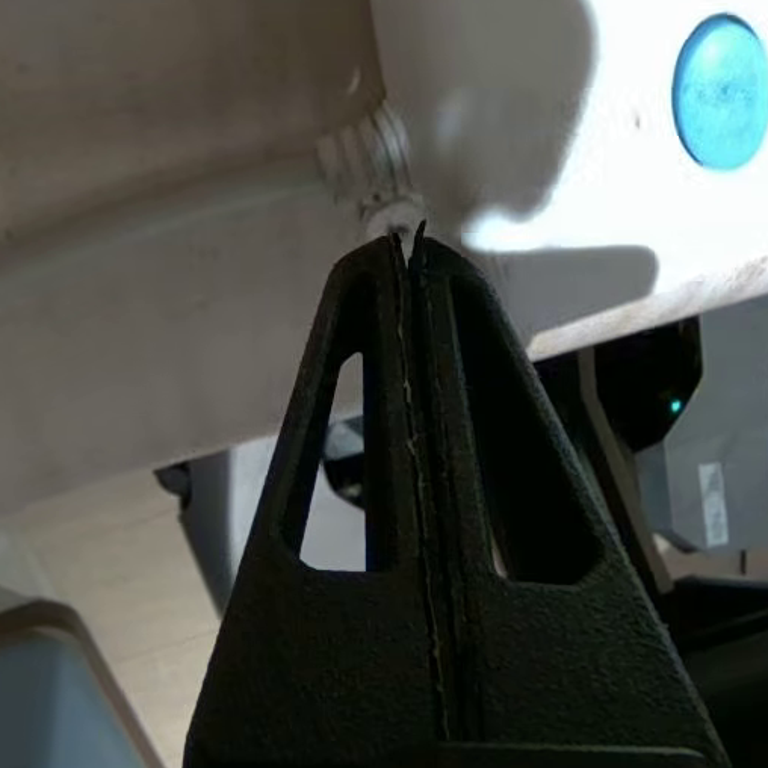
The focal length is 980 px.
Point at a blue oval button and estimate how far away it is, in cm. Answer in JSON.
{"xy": [721, 76], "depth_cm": 12.6}
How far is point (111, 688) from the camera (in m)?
1.161
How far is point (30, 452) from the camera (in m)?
0.164
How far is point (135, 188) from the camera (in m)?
0.144
